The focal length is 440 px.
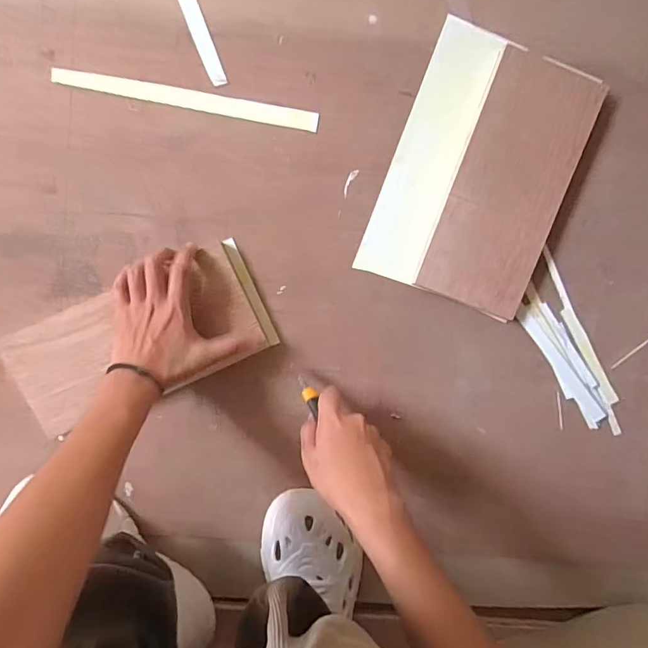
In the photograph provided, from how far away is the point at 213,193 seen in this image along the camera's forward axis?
0.482 meters

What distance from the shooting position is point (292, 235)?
1.624 feet

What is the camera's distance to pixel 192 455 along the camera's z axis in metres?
0.511

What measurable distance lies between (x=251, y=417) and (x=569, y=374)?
1.245 ft

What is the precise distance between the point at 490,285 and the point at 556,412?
0.591ft

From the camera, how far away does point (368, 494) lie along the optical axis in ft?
1.197

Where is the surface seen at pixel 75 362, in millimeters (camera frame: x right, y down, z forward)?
(-270, 42, 473)

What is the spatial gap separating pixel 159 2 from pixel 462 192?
14.51 inches

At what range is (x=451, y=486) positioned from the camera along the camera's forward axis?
1.738ft

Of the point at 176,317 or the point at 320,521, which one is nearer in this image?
the point at 176,317

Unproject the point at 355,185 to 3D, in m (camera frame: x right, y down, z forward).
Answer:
(0.034, -0.152, 0.489)

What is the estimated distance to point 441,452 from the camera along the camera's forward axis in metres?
0.527

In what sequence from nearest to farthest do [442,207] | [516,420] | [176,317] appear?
[176,317] → [442,207] → [516,420]

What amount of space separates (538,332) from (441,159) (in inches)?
8.92

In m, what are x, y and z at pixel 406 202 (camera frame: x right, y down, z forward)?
(0.090, -0.133, 0.488)

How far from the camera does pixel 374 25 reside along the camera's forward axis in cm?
47.2

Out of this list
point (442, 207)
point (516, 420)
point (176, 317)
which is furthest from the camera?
point (516, 420)

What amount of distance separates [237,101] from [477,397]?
0.427 metres

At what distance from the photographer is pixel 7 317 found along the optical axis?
47.4 centimetres

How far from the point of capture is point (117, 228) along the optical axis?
0.476 meters

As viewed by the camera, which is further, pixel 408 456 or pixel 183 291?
pixel 408 456

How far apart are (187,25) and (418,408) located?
18.97 inches

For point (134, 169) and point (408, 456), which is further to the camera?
point (408, 456)
